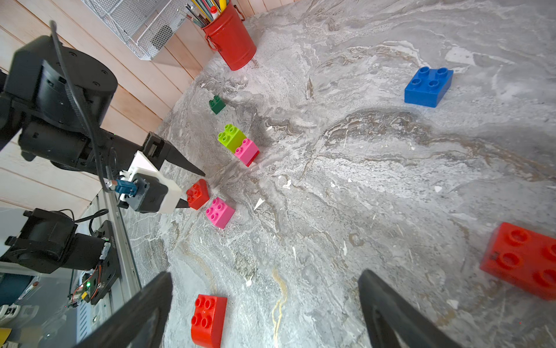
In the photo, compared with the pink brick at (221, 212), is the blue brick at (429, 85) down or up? up
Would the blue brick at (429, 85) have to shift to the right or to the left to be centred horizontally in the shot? left
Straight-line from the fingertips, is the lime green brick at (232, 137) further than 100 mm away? yes
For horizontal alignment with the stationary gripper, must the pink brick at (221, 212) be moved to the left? no
